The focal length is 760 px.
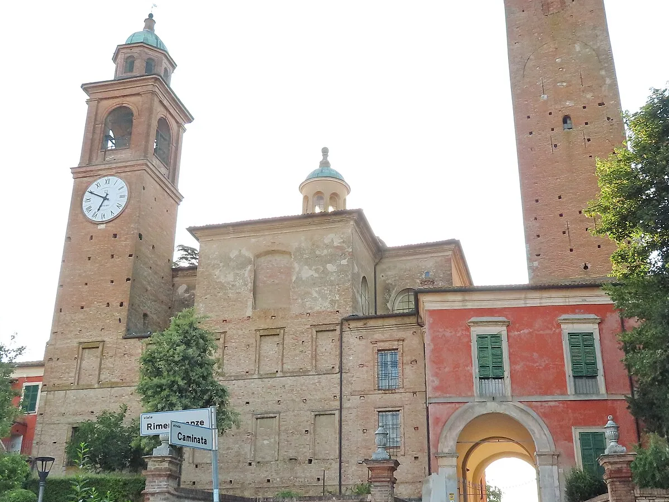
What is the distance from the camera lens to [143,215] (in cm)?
3540

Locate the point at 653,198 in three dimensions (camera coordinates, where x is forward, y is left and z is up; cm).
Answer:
(2008, -849, 139)

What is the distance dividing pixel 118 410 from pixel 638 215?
843 inches

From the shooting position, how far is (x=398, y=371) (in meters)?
28.9

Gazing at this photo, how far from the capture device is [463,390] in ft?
86.1

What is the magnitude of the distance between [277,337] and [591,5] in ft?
71.0

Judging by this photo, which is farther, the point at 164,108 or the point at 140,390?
the point at 164,108

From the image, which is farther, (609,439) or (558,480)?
(558,480)

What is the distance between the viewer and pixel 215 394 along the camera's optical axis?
26404 millimetres

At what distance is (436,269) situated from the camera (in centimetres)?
3564

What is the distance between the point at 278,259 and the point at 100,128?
11975 millimetres

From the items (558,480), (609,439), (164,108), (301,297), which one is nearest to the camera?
(609,439)

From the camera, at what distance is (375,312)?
35.5 meters

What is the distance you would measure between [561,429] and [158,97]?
24562 millimetres

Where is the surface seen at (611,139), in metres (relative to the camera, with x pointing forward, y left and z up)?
(32.87, -12.03, 4.85)

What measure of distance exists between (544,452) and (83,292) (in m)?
20.9

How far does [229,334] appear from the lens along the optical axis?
105ft

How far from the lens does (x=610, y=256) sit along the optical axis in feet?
92.6

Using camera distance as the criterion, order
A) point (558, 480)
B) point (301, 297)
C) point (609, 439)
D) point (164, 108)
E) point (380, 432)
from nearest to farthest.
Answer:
point (609, 439) < point (380, 432) < point (558, 480) < point (301, 297) < point (164, 108)

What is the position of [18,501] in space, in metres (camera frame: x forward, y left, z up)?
(20.87, 8.63, -6.82)

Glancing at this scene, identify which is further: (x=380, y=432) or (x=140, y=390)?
(x=140, y=390)

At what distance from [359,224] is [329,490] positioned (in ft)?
38.3

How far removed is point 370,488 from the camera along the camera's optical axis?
17.9 m
